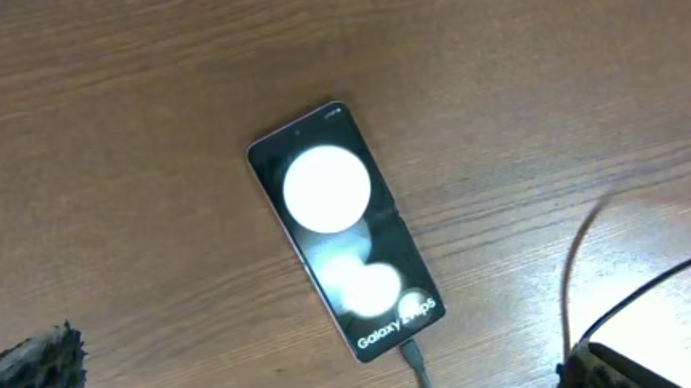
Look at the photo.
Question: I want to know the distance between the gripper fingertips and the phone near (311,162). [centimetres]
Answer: Roughly 24 centimetres.

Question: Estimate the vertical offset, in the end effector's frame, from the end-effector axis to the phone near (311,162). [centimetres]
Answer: Down 6 centimetres.

